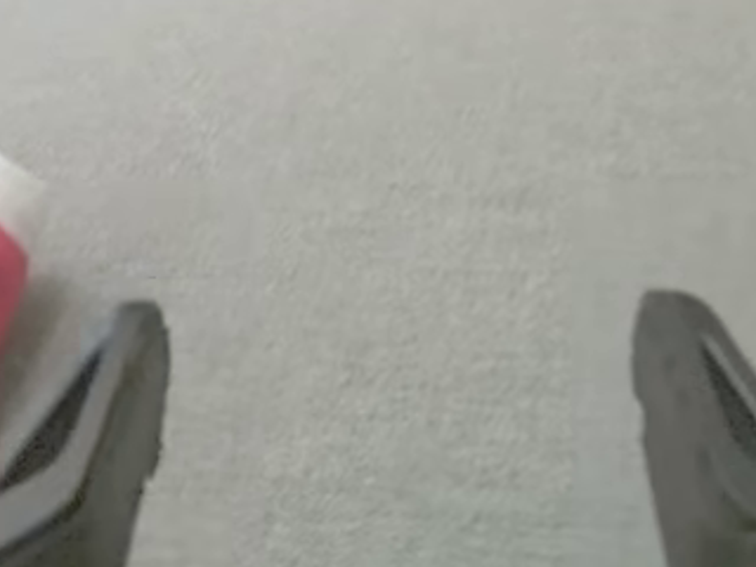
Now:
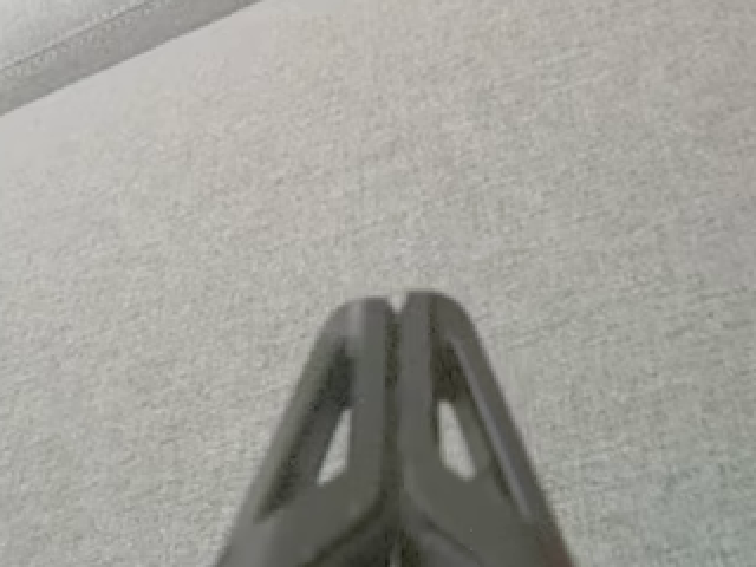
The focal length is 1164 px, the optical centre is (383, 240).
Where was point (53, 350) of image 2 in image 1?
[110, 279]
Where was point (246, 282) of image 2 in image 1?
[339, 284]
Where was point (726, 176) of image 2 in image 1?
out of view
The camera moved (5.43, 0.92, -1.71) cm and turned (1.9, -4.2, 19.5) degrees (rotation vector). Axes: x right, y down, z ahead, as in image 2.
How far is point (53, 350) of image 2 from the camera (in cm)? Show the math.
Same point in image 1: (110, 279)
Lens distortion: small
Corrected for the turn = (110, 279) rotated by (-1.9, 4.2, -19.5) degrees = (231, 390)
Shift in x = 231 − 53 = 178 px
Pixels from centre = 231 − 383 = -152 px
Depth = (focal length × move right − pixels from centre × move ahead) ÷ shift = (1164 × 5.43 − (-152) × (-1.71)) ÷ 178 = (6320.52 − 259.92) ÷ 178 = 6060.6 ÷ 178 = 34.0 cm
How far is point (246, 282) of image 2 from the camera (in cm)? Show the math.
Same point in image 1: (339, 284)
Lens distortion: small
Corrected for the turn = (339, 284) rotated by (-1.9, 4.2, -19.5) degrees = (447, 320)
Shift in x = 447 − 246 = 201 px
Pixels from centre = 447 − 383 = 64 px
Depth = (focal length × move right − pixels from centre × move ahead) ÷ shift = (1164 × 5.43 − 64 × (-1.71)) ÷ 201 = (6320.52 − (-109.44)) ÷ 201 = 6429.96 ÷ 201 = 32.0 cm
